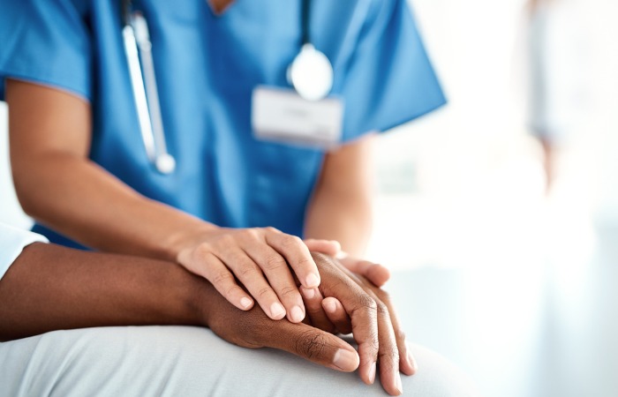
<question>distance from camera to the white id badge card located at (296,118) in mm?</question>
<answer>953 mm from the camera.</answer>
<question>Work out how far the stethoscope chest piece located at (311,73) is from the camera's viewpoint. (Unit: mm)</question>
<answer>About 927 mm.</answer>
<question>Could you estimate how far the point at (327,133) is from the camera in mm?</question>
<answer>Around 954 mm.</answer>
<question>Camera-to-point at (50,0) range in mm?</question>
<answer>Estimated at 843 mm.</answer>
<question>Which is at a greater distance from the camera, the point at (139,338) or the point at (363,107)?</question>
<answer>That would be the point at (363,107).</answer>
<question>Please determine how far apart the white id badge card located at (296,118) and the stethoscope chest piece located at (311,73) are. (Unit: mm)</question>
<answer>It's about 48 mm.</answer>
